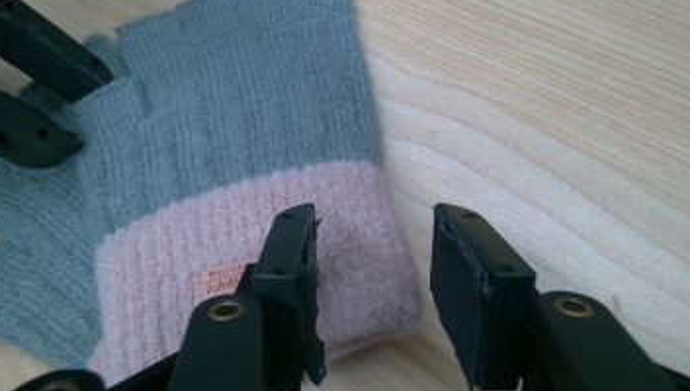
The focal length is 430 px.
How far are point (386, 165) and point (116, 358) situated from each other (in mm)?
98

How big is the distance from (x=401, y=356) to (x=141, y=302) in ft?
0.244

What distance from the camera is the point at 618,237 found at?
0.129 meters

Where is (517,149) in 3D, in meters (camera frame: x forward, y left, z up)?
(0.144, -0.058, 0.015)

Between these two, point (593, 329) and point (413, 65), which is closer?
point (593, 329)

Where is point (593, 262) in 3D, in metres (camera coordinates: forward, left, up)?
(0.128, -0.075, -0.020)

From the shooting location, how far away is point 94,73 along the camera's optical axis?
16.2cm

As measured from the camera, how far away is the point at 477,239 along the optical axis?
0.266 feet

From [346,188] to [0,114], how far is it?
4.38 inches

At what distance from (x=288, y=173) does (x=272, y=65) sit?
0.164 feet

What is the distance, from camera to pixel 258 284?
0.069 metres

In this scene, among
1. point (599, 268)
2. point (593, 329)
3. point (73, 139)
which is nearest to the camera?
point (593, 329)

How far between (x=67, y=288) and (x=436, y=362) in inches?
4.76

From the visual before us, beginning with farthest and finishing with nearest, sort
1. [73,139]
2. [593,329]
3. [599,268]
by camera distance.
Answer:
[73,139]
[599,268]
[593,329]

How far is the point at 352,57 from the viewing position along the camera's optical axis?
6.43 inches

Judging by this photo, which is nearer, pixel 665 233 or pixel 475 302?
pixel 475 302

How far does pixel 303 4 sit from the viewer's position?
6.83 inches

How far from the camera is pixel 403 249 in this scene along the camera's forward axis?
5.15 inches

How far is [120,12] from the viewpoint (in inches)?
7.60

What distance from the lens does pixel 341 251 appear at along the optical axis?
119 millimetres

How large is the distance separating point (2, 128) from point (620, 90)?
0.205 metres

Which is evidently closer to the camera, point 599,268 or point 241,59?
point 599,268

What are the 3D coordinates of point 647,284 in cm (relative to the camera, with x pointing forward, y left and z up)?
(12.4, -8.8, -2.6)
